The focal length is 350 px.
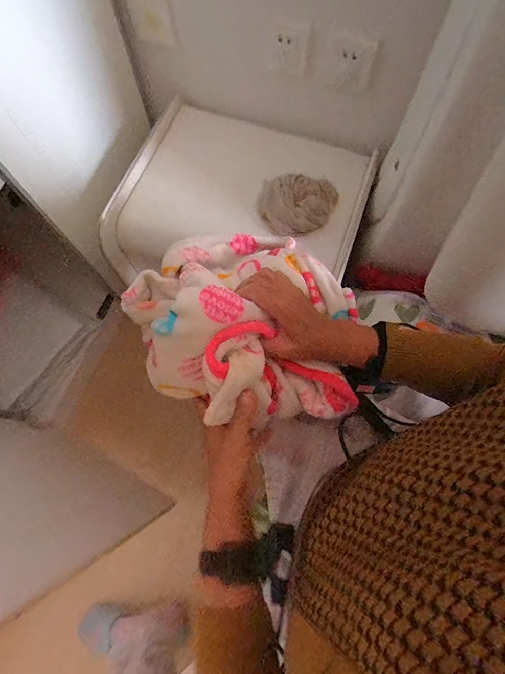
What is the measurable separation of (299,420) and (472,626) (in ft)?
1.251

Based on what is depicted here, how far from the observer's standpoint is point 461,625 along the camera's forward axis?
6.75 inches

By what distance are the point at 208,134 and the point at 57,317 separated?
2.040ft

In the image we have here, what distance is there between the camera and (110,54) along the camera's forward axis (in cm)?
70.4

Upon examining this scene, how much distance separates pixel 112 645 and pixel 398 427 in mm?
853

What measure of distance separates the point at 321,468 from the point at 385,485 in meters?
0.274

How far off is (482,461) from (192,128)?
2.691 feet

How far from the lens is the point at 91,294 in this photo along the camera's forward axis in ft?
3.274

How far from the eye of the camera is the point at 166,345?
0.413m

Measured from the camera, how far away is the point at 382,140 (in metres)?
0.696

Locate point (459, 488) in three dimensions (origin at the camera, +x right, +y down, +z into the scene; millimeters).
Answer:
(134, 98, 231)

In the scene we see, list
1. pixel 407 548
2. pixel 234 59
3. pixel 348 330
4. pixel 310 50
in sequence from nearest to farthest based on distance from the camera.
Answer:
pixel 407 548 → pixel 348 330 → pixel 310 50 → pixel 234 59

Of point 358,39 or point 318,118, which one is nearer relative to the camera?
point 358,39

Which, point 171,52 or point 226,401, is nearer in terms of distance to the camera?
point 226,401

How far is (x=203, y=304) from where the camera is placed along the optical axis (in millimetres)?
389

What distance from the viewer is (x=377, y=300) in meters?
0.680

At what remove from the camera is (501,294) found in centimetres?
54.3

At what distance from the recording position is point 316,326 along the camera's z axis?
0.439 m

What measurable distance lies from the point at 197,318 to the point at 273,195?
39.9 cm

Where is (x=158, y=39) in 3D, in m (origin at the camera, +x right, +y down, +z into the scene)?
(-0.193, -0.612, 0.717)

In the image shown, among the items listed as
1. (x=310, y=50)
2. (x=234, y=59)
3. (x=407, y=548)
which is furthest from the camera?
(x=234, y=59)

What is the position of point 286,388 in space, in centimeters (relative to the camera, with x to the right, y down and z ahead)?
(4.4, 6.6, 45.7)

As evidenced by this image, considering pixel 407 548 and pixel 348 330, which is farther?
pixel 348 330
